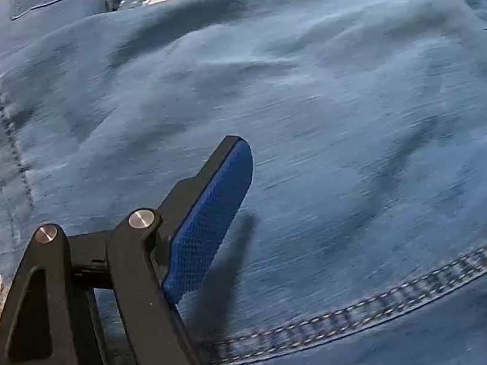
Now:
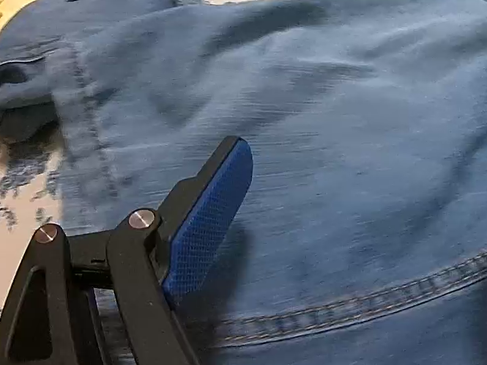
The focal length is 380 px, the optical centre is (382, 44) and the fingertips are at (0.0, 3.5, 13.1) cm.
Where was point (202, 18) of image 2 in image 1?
[113, 25]
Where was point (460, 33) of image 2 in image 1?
[399, 15]
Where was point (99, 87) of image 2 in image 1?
[15, 109]
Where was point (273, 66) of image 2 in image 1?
[175, 72]
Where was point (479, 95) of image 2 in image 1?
[416, 87]
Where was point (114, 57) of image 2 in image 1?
[28, 76]
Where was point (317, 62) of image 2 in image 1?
[229, 62]
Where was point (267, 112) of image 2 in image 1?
[164, 124]
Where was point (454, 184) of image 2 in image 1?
[382, 195]
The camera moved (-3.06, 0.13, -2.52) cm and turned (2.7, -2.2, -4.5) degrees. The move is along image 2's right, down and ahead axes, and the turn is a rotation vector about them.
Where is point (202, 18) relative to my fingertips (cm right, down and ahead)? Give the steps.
Same point in image 1: (113, 25)
Lens distortion: too large to triangulate
Depth by eye ~ 17.8 cm
Right of the camera ~ -9.2 cm
Down from the camera ~ -1.3 cm
From the fingertips = (right, down, depth) - fingertips = (-9.2, -1.3, 17.8) - (0.0, 3.5, 13.1) = (-9.2, -4.8, 4.7) cm
Between the fingers? no
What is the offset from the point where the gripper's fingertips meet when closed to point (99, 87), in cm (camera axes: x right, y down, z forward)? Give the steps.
Same point in image 1: (15, 109)
Lens distortion: too large to triangulate
Depth by eye ~ 13.8 cm
Right of the camera ~ -13.0 cm
Down from the camera ~ 2.0 cm
From the fingertips = (right, down, depth) - fingertips = (-13.0, 2.0, 13.8) - (0.0, 3.5, 13.1) = (-13.0, -1.5, 0.7) cm
Between the fingers? no
